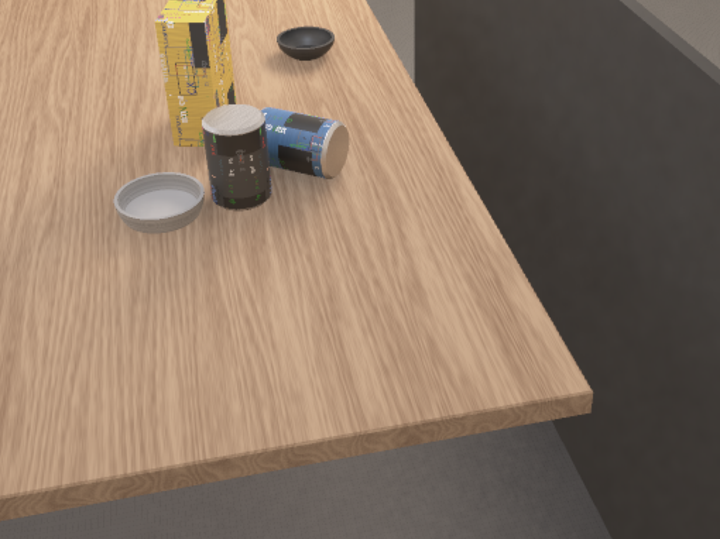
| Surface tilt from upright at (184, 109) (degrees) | 0° |
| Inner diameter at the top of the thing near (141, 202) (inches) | 3.8 inches |
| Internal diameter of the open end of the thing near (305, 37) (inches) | 3.2 inches |
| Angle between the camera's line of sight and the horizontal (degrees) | 37° |
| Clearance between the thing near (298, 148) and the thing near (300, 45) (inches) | 10.2 inches |
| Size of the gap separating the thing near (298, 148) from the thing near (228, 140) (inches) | 0.6 inches |
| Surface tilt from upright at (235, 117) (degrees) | 90° |
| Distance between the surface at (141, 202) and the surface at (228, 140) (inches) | 6.0 inches |
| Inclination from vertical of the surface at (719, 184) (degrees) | 0° |
